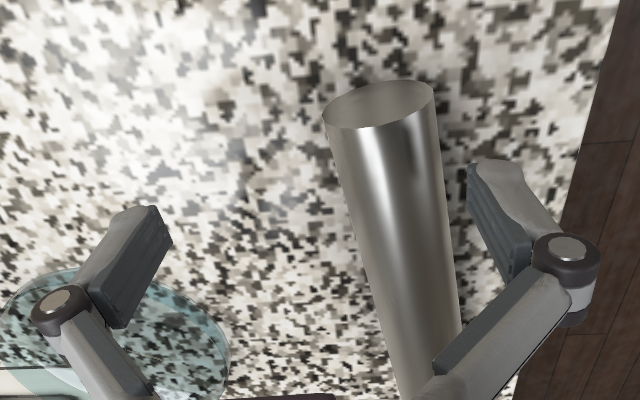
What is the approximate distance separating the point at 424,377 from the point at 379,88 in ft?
0.417

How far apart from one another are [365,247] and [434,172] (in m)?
0.038

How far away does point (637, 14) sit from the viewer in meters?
0.910

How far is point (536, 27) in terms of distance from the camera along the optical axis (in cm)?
13.9

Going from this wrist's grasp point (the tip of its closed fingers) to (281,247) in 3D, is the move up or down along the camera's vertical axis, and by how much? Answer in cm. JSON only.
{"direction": "down", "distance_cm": 2.1}

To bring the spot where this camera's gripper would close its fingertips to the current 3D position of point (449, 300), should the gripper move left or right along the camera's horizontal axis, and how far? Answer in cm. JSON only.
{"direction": "right", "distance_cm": 5.4}

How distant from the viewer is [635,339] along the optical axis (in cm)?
149.4

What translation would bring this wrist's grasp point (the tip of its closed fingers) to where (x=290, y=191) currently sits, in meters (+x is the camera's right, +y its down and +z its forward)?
(-0.009, -0.005, 0.048)

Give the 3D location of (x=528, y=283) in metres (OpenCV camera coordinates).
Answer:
(0.039, 0.016, 0.080)

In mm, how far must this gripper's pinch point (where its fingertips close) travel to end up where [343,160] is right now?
18

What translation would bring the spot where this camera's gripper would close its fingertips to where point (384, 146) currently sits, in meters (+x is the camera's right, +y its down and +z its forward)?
(0.022, -0.017, -0.005)

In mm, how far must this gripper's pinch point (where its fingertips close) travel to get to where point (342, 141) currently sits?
21

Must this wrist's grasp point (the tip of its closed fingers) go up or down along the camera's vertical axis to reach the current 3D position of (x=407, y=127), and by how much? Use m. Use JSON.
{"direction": "up", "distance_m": 0.022}

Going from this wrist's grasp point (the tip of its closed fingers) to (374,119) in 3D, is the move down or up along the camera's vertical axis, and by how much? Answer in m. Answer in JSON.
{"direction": "up", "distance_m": 0.025}

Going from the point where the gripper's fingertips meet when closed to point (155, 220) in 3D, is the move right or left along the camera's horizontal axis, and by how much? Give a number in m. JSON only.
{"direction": "left", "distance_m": 0.046}

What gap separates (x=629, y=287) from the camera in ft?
4.448

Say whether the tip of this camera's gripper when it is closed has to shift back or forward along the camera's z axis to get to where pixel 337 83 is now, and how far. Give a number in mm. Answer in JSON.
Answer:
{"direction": "forward", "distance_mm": 22}

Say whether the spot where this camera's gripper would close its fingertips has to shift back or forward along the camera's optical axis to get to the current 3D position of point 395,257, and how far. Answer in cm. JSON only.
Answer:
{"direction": "forward", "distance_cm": 2.0}

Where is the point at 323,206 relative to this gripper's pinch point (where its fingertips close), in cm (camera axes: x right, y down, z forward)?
(0.5, 0.2, 5.2)

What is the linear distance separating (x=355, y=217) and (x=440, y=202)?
3.0 cm
